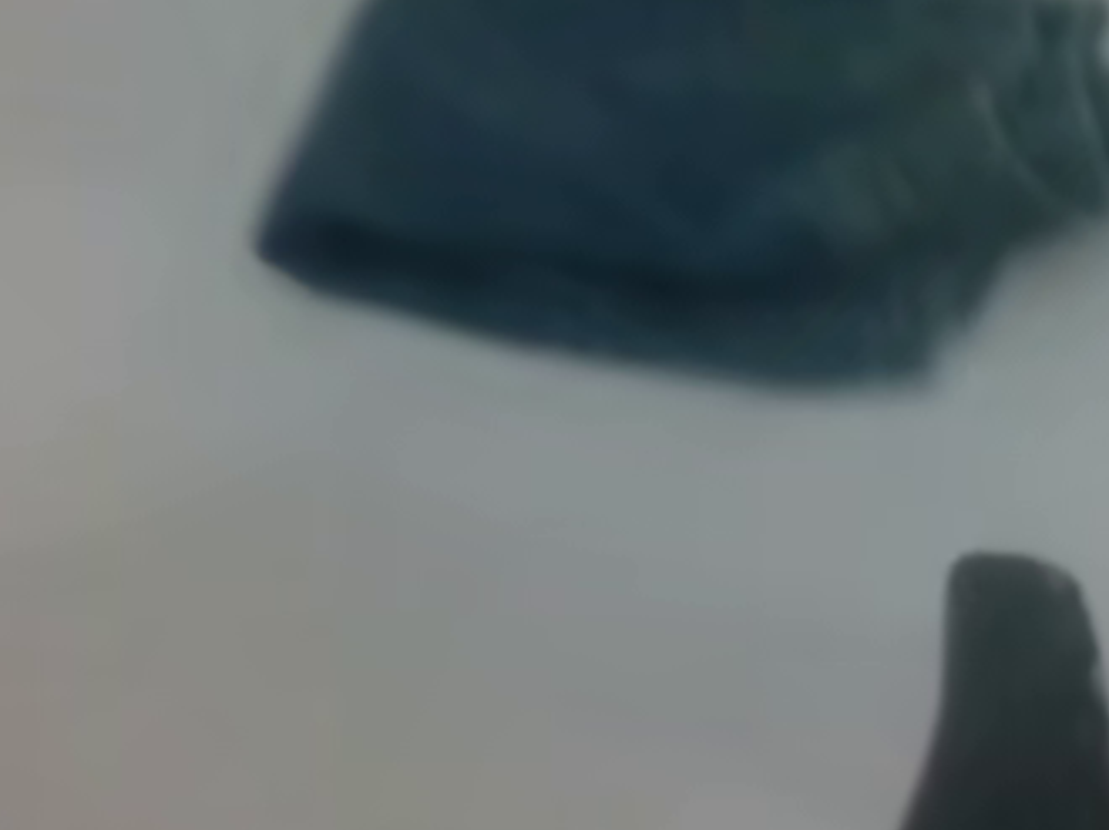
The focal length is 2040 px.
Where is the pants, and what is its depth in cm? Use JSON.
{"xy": [670, 146], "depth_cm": 70.1}
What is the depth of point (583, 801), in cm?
56.4
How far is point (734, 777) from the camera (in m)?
0.56
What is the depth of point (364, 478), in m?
0.65
